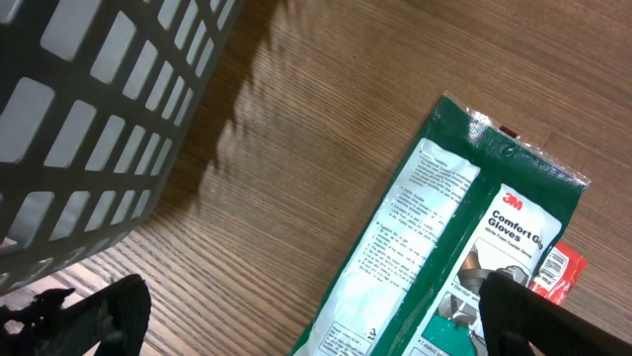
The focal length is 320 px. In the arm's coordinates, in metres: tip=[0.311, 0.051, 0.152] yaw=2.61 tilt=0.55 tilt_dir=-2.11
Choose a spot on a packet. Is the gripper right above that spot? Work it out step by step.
Packet: pixel (470, 218)
Spot straight below the gripper: (314, 238)
Error right in the image ~ 0.119 m
Error up in the image ~ 0.018 m
Image right, in the arm's axes = (cos(yaw), sin(yaw)) = (cos(2.61), sin(2.61)) = (-0.862, 0.507)
Image up, in the arm's axes = (-sin(yaw), cos(yaw)) = (-0.507, -0.862)
Move = error right * image right + error up * image up = 0.119 * (-0.862, 0.507) + 0.018 * (-0.507, -0.862) = (-0.112, 0.045) m
Goal = tip + move = (0.311, 0.051) + (-0.112, 0.045) = (0.199, 0.096) m
Distance to move = sqrt((-0.112)**2 + 0.045**2) = 0.121 m
Lined up (within 0.02 m)? 0.121 >= 0.02, so no
